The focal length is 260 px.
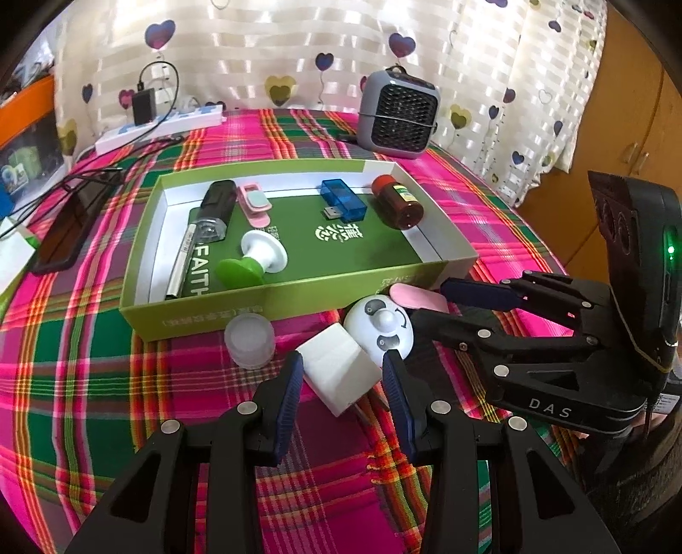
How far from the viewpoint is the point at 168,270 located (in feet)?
0.52

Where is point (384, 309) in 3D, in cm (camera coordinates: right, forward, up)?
(2.5, 14.9, -1.1)

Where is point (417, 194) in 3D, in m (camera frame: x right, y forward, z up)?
(0.074, 0.232, 0.091)

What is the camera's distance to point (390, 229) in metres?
0.23

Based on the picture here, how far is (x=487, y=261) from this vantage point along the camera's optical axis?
0.778 feet

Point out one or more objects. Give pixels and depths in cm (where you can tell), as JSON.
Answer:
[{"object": "plugged adapter", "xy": [143, 107]}, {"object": "dark phone", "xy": [70, 232]}, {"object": "white panda gadget", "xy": [380, 330], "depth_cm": 14.4}, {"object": "grey fan heater", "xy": [399, 113], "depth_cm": 29.7}, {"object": "pink clip", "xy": [255, 205], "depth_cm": 18.6}, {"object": "clear cap", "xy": [250, 341]}]

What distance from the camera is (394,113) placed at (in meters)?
0.29

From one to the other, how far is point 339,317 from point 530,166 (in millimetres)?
931

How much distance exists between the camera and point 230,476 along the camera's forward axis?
0.05m

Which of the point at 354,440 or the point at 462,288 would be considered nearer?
the point at 354,440

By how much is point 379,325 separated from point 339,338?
0.03 metres

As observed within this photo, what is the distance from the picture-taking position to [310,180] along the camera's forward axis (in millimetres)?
238

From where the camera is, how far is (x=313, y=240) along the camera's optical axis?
203 mm

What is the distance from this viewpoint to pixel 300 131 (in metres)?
0.37

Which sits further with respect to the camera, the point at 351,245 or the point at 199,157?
the point at 199,157

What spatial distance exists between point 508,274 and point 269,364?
24.1cm

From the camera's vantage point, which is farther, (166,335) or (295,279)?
(295,279)
